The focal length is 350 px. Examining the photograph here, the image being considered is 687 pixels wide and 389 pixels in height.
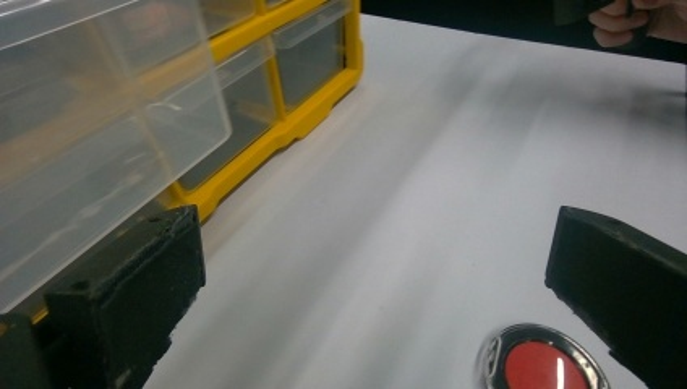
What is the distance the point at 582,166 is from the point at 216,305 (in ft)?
1.064

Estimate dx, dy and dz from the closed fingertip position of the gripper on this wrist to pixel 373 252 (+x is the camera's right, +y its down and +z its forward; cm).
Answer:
(1.2, 3.5, 14.5)

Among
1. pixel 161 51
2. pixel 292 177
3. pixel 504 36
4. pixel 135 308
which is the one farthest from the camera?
pixel 504 36

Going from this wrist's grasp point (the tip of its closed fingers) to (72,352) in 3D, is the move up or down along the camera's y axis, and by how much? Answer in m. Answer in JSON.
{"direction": "down", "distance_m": 0.017}

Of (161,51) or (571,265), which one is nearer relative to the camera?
(571,265)

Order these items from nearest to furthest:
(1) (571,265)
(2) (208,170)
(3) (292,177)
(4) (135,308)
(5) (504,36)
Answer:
1. (4) (135,308)
2. (1) (571,265)
3. (2) (208,170)
4. (3) (292,177)
5. (5) (504,36)

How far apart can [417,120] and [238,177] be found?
193mm

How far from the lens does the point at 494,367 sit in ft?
0.630

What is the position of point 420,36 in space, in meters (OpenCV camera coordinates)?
(0.112, -0.231, 0.512)

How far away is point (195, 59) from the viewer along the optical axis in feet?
0.428

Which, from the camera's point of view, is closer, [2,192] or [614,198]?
[2,192]

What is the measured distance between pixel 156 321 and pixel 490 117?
372 mm

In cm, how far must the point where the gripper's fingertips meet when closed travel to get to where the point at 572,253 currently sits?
5.5

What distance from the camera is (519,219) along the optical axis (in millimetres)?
273

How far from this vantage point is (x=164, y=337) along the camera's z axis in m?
0.069

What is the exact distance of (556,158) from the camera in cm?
32.2

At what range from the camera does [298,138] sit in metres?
0.356

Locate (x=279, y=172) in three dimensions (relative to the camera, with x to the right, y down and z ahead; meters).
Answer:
(-0.059, -0.020, 0.322)

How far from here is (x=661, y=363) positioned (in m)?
0.065

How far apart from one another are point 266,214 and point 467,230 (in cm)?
15.9

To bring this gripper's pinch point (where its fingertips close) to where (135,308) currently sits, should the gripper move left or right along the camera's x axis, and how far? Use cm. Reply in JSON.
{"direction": "left", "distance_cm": 4.6}

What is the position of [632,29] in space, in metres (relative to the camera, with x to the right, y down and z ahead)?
(0.265, -0.151, 0.320)

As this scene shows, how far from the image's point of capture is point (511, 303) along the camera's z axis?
0.227 m

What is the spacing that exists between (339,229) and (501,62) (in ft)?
1.103

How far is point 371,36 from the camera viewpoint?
520 millimetres

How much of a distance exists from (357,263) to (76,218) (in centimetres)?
17.4

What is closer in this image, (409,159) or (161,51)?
(161,51)
